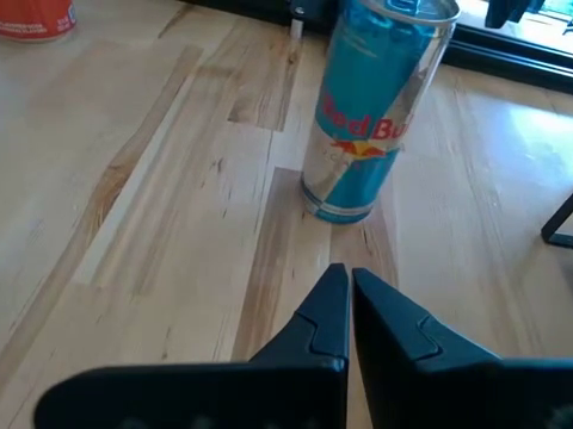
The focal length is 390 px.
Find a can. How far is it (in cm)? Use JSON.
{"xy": [392, 33], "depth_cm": 16.2}
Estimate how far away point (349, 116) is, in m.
0.195
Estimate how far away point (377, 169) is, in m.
0.224
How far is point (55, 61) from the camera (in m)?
0.302
